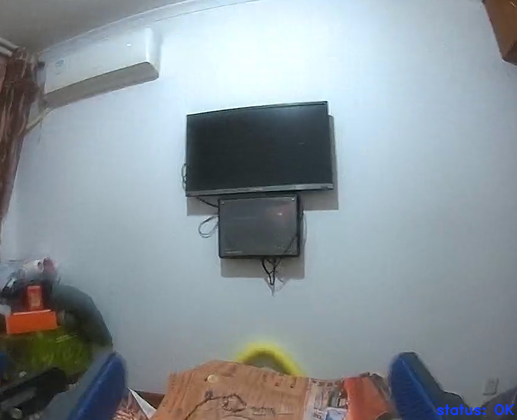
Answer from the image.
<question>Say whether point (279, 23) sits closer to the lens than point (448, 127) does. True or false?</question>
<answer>false</answer>
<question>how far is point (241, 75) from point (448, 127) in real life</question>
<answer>1.1 meters</answer>
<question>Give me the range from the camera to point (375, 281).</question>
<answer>1.6 meters</answer>
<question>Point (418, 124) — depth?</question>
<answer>1.6 meters</answer>
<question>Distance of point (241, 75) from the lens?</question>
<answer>1.9 meters</answer>
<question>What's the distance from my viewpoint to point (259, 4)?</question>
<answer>1.9 meters</answer>
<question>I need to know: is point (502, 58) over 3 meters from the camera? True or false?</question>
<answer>false</answer>
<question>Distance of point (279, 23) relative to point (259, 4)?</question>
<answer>0.2 meters</answer>
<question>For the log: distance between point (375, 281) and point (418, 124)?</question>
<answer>0.8 meters</answer>
